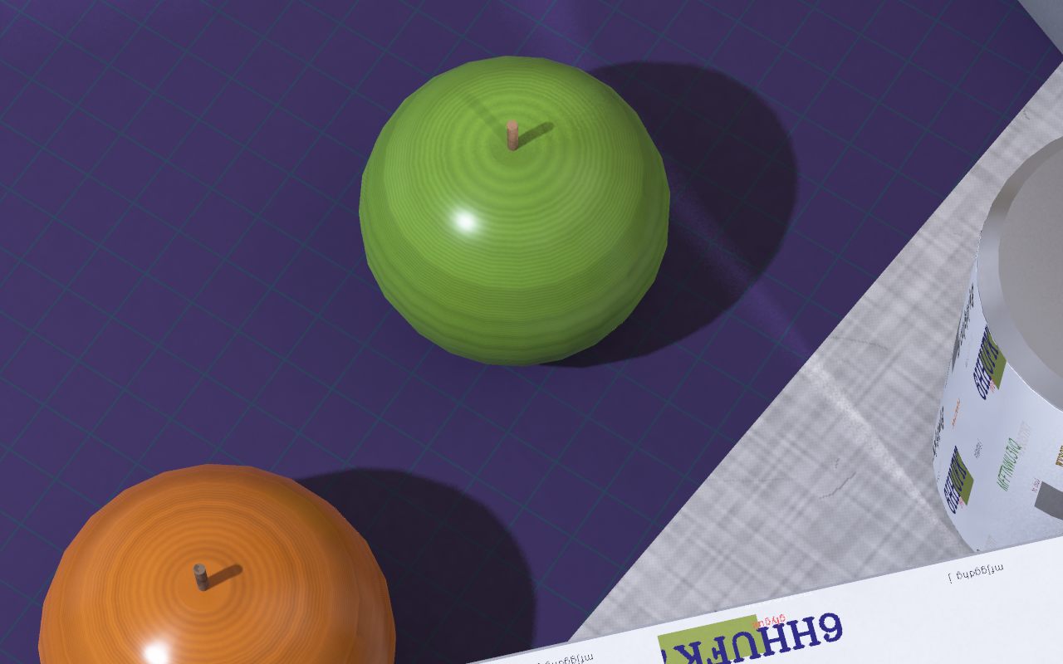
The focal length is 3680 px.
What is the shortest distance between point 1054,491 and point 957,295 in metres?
0.101

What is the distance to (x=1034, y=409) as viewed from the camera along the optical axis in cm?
76.6

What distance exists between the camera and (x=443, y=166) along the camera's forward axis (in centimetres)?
82.8

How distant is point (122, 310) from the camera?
885 mm

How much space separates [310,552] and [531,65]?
0.131 metres

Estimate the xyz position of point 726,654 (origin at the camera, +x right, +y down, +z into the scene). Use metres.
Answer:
(0.034, 0.057, 0.652)

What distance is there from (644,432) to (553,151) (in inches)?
3.17

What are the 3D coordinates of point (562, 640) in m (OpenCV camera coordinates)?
(0.007, 0.071, 0.850)

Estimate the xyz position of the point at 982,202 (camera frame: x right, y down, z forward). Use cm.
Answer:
(10.9, -3.1, 89.4)

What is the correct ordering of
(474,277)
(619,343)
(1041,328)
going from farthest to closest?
(619,343)
(474,277)
(1041,328)

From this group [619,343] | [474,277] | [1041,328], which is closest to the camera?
[1041,328]

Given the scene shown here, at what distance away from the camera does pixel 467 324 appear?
836mm

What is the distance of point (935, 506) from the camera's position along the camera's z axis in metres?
0.862

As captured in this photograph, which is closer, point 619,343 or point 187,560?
point 187,560

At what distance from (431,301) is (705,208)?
0.091m

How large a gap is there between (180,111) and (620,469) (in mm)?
144

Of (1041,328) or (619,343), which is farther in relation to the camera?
(619,343)

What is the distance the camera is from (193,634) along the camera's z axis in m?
0.776

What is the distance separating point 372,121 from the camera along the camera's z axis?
0.905 metres

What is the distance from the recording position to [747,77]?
909mm

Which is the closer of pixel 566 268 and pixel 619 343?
pixel 566 268

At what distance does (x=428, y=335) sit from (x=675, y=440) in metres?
0.066

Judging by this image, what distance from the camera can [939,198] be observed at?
35.24 inches
